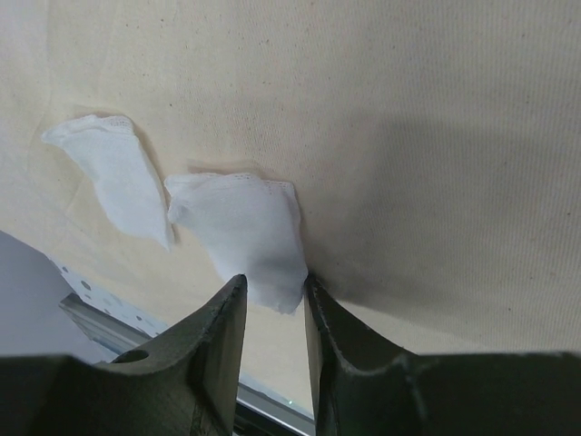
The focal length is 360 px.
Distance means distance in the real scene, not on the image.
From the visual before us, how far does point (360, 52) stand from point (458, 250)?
61mm

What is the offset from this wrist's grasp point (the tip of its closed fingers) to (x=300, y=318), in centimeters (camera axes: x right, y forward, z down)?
(1.0, 2.3, 2.3)

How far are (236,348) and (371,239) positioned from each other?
0.184 feet

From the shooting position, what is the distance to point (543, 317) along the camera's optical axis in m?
0.104

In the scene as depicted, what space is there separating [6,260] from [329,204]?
391 millimetres

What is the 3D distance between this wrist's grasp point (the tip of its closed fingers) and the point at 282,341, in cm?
6.5

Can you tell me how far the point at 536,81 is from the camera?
0.069m

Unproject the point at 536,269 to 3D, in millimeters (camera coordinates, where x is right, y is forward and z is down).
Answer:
(65, 94, 13)

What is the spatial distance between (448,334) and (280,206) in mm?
77

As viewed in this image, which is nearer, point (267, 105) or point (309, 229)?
point (267, 105)

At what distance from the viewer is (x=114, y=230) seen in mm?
204

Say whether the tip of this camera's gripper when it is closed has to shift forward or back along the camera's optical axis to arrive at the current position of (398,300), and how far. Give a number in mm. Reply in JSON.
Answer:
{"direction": "back", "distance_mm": 19}

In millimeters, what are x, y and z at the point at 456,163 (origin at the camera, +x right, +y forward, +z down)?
(39, 86, -14)

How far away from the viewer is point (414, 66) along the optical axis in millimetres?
77

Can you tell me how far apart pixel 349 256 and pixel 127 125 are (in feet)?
0.321

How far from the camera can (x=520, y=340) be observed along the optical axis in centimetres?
11.4

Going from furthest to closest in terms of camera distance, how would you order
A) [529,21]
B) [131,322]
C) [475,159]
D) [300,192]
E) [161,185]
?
[131,322]
[161,185]
[300,192]
[475,159]
[529,21]

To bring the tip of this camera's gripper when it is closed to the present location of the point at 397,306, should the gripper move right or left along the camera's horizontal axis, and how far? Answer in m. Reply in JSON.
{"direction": "right", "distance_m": 0.046}

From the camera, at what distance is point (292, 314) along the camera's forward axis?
0.173m

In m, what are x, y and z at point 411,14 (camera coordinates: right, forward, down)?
(0.023, 0.071, -0.042)

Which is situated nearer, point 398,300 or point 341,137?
point 341,137

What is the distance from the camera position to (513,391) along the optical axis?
3.2 cm

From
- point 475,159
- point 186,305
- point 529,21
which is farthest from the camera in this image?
point 186,305

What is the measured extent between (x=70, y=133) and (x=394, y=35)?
13.8 cm

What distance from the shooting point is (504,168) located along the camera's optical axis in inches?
3.24

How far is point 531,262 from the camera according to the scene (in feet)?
0.307
